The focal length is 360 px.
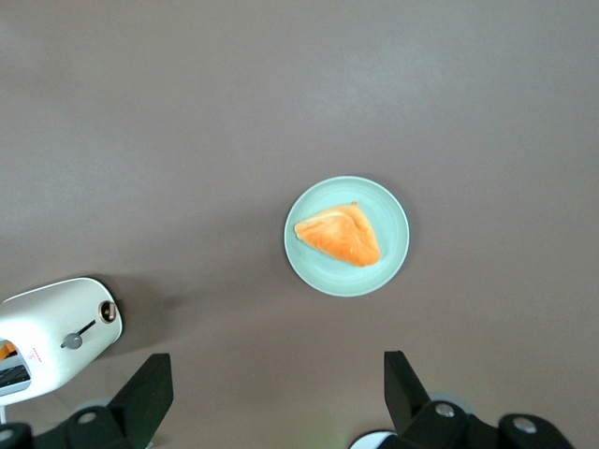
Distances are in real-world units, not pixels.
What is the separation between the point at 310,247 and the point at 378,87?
0.895ft

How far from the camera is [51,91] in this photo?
1.902 ft

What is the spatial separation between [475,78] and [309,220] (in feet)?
1.079

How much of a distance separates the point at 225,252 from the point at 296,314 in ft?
0.547

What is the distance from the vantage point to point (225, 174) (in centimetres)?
59.0

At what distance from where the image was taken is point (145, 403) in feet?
0.379

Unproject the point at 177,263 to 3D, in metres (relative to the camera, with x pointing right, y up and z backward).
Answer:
(-0.221, -0.067, -0.632)

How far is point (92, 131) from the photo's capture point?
590 mm

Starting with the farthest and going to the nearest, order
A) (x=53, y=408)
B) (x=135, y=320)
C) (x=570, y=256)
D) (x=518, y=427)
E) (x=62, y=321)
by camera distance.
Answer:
1. (x=53, y=408)
2. (x=135, y=320)
3. (x=570, y=256)
4. (x=62, y=321)
5. (x=518, y=427)

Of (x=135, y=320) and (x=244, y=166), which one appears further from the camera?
(x=135, y=320)

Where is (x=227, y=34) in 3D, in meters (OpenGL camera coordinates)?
(-0.115, 0.290, -0.543)

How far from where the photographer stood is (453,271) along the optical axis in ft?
1.977

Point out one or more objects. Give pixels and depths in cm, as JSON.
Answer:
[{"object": "toaster", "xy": [47, 327], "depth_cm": 50.9}, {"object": "grey button", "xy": [72, 341], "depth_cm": 51.3}]

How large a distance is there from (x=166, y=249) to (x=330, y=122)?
354 mm

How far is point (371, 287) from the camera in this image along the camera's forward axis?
600 millimetres

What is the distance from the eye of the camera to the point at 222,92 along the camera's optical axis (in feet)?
1.844

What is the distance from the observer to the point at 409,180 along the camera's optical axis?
57.3 cm

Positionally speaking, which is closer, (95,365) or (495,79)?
(495,79)
